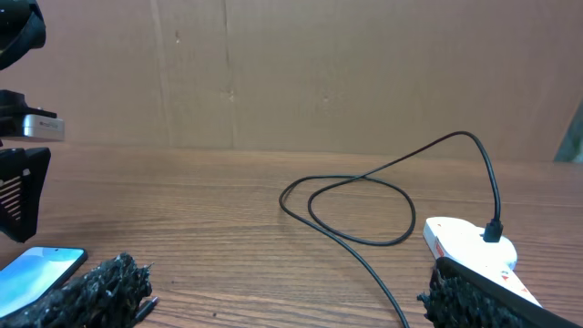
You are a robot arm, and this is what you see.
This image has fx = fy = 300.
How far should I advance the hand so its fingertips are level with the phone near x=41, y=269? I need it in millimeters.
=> Roughly 172mm ahead of the tips.
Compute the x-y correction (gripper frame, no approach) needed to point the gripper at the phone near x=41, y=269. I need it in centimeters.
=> You'd move 27.5cm to the left and 17.0cm down.
